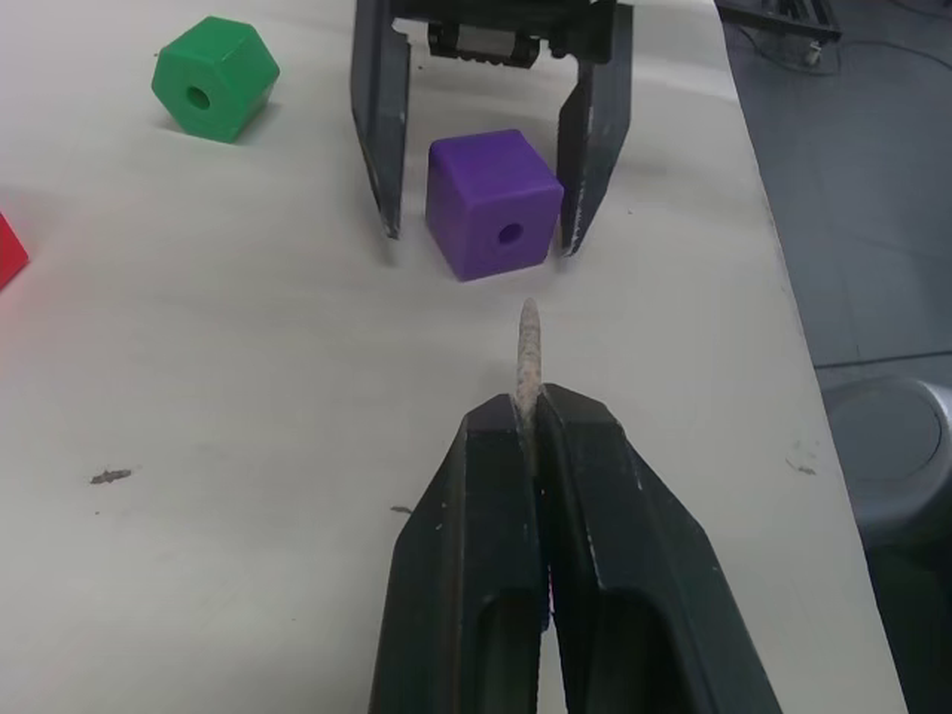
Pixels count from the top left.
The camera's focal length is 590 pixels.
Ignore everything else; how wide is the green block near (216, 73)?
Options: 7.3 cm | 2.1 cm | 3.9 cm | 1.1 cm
3.9 cm

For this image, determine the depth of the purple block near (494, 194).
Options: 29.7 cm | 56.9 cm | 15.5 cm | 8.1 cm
15.5 cm

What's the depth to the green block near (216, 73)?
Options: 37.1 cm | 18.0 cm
18.0 cm

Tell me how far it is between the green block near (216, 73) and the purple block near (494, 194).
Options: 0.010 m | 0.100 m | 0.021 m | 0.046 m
0.100 m

